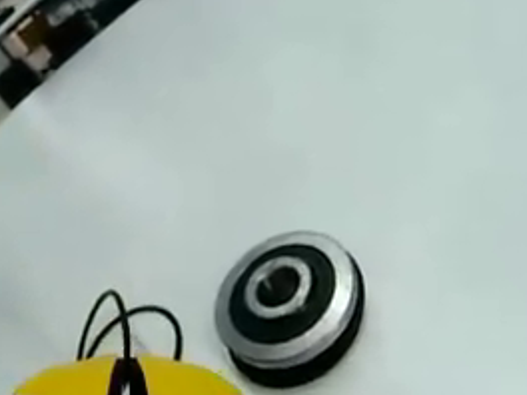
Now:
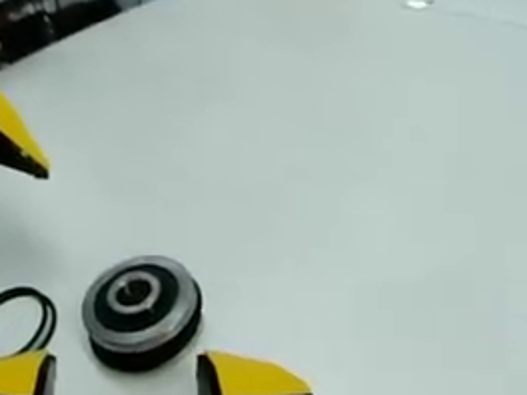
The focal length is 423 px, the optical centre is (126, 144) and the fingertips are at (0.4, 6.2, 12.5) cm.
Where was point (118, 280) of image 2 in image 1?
[255, 273]
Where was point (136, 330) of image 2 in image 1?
[292, 337]
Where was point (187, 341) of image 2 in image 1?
[354, 336]
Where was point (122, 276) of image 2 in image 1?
[259, 267]
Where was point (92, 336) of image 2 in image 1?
[234, 351]
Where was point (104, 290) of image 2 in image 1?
[239, 289]
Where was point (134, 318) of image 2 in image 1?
[286, 322]
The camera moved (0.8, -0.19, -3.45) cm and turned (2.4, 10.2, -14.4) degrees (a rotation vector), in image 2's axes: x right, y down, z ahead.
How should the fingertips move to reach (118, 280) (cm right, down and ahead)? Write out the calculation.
In image 1: (255, 273)
Lens distortion: too large to triangulate
Estimated depth ≈ 15.0 cm
Right of the camera ≈ -0.3 cm
Down from the camera ≈ 5.0 cm
Offset = (right, down, depth) − fingertips = (-0.3, 5.0, 15.0) − (0.4, 6.2, 12.5) = (-0.7, -1.2, 2.5) cm
Is that point where the fingertips would close? no
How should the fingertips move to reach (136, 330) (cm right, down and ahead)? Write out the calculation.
In image 1: (292, 337)
Lens distortion: too large to triangulate
Estimated depth ≈ 13.2 cm
Right of the camera ≈ 0.3 cm
Down from the camera ≈ 6.2 cm
Offset = (right, down, depth) − fingertips = (0.3, 6.2, 13.2) − (0.4, 6.2, 12.5) = (-0.1, 0.0, 0.7) cm
Is that point where the fingertips would close? maybe
